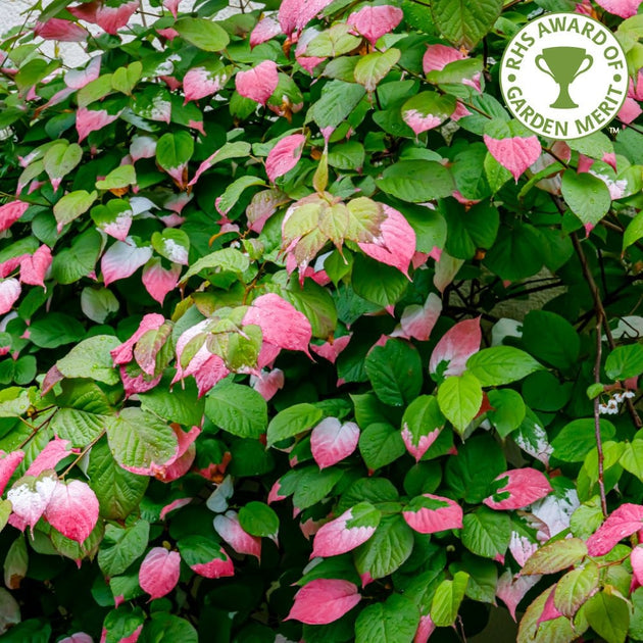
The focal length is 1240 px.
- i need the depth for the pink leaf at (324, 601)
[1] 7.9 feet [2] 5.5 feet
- [2]
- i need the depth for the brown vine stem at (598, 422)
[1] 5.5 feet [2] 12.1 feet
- [1]
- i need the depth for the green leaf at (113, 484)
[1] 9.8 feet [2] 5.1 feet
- [2]
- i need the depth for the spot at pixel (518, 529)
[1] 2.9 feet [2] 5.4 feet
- [2]
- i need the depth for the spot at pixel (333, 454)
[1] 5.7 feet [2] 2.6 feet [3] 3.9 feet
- [1]
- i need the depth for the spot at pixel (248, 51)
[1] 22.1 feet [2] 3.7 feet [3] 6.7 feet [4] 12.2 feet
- [3]
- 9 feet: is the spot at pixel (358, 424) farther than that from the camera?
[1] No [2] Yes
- [1]
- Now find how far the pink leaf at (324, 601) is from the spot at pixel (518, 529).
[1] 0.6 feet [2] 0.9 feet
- [2]
